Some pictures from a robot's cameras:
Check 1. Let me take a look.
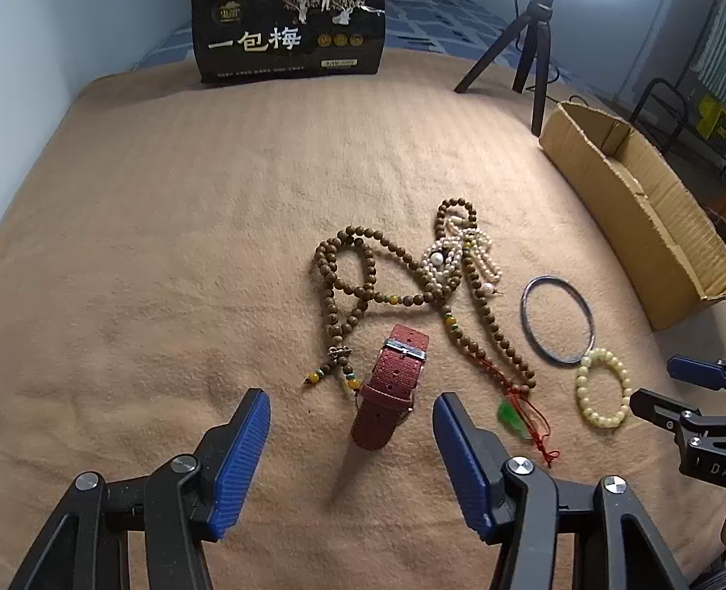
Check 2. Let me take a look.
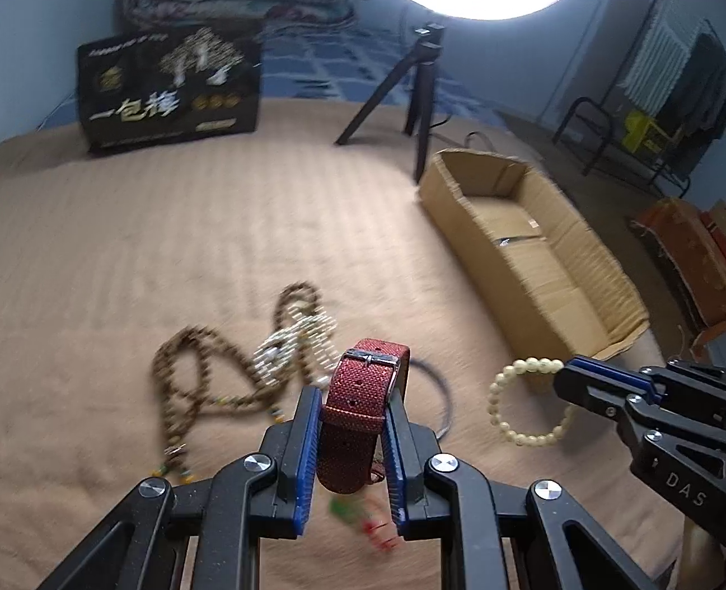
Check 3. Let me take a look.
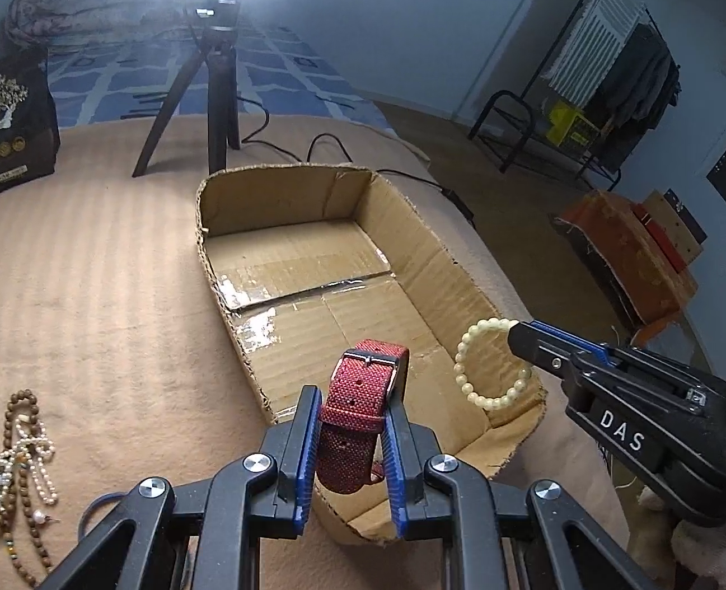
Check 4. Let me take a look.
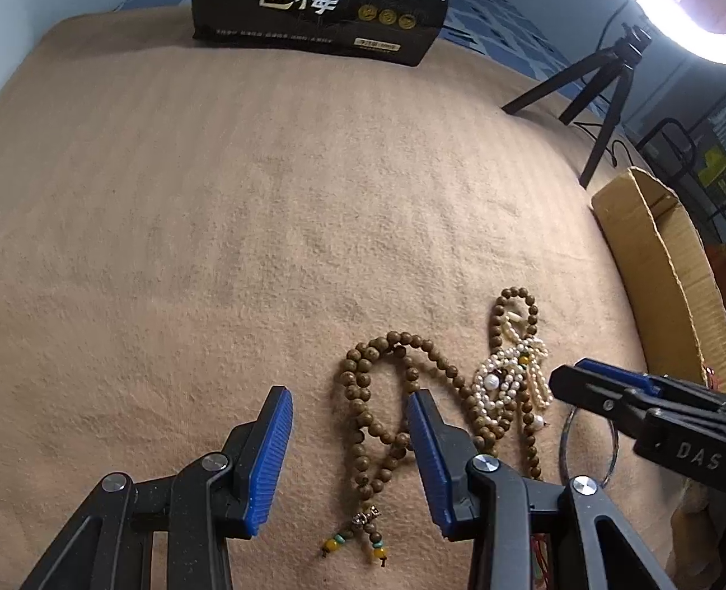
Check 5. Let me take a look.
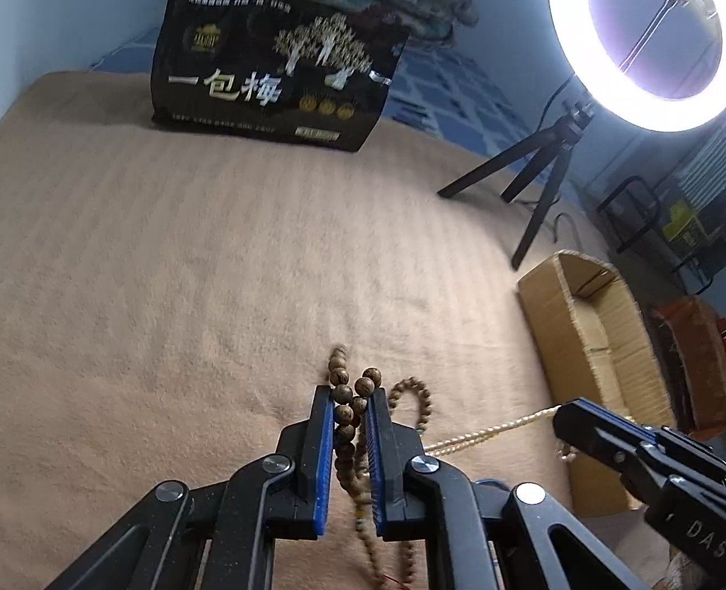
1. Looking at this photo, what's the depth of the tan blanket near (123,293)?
~7.4 inches.
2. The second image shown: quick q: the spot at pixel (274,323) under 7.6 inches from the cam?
No.
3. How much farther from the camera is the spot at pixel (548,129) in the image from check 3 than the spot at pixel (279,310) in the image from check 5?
55.6 inches.
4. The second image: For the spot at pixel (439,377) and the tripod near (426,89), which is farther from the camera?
The tripod near (426,89).
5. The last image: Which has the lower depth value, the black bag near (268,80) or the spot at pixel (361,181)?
The black bag near (268,80).
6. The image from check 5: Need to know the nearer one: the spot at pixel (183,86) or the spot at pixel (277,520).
The spot at pixel (277,520).
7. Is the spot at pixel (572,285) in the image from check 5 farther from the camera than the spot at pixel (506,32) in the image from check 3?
No.
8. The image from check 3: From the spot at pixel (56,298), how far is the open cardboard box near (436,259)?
~12.1 inches.
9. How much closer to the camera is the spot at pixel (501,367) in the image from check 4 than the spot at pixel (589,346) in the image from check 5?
6.7 inches.
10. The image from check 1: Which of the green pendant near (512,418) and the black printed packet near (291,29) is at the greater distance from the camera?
The black printed packet.
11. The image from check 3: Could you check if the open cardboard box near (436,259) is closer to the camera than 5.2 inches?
No.
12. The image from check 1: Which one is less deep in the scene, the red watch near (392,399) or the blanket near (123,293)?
The red watch.
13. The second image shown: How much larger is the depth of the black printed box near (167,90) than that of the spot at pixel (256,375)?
~3.4 inches.
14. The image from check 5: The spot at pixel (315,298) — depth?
~9.7 inches.
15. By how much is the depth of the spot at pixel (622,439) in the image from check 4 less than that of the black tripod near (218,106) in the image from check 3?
2.2 inches.
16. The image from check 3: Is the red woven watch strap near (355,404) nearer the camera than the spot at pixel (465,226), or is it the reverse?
The red woven watch strap near (355,404).
